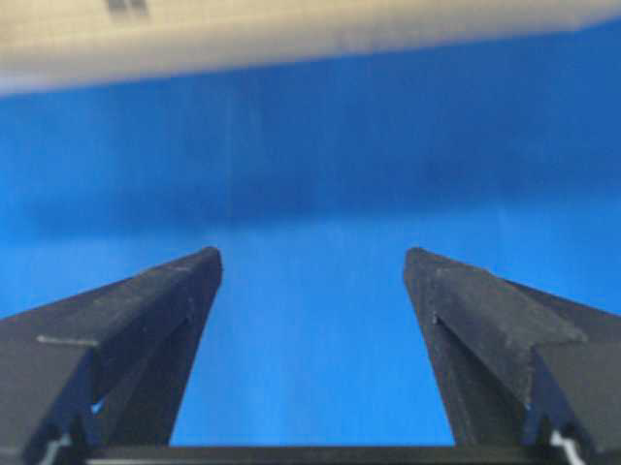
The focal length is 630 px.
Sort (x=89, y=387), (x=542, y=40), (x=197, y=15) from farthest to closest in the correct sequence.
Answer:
(x=542, y=40), (x=197, y=15), (x=89, y=387)

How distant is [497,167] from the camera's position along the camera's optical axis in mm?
216

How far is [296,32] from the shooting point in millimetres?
148

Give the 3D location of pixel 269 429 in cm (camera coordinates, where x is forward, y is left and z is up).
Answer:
(23.3, 1.4, -7.0)

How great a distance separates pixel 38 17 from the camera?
14.1 centimetres

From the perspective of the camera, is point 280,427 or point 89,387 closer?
point 89,387

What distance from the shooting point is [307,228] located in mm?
219

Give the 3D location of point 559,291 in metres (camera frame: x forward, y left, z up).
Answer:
(0.224, -0.090, -0.018)

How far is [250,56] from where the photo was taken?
0.684 ft

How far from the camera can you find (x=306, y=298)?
224mm

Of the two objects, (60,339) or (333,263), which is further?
(333,263)

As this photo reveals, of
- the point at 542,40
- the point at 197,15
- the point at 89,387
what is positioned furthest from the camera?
the point at 542,40

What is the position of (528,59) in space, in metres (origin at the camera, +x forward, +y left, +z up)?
(0.209, -0.074, 0.061)

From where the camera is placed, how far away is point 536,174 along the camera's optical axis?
216 mm

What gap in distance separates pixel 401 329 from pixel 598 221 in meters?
0.078

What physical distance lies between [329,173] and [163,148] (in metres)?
0.057

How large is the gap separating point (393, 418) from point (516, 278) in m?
0.068

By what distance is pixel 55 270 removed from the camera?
22.1cm

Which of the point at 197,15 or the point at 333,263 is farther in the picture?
the point at 333,263

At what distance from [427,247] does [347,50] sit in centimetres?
7.2

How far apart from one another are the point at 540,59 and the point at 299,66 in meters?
0.080

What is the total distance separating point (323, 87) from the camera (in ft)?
0.690

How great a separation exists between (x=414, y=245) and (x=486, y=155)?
3.9cm
